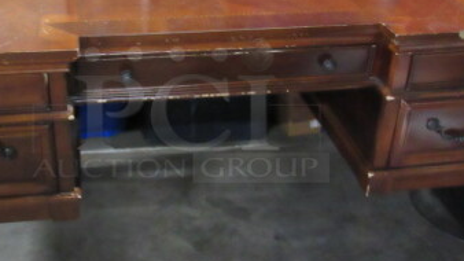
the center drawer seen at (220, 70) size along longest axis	0.65 meters
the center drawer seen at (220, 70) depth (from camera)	1.75 meters
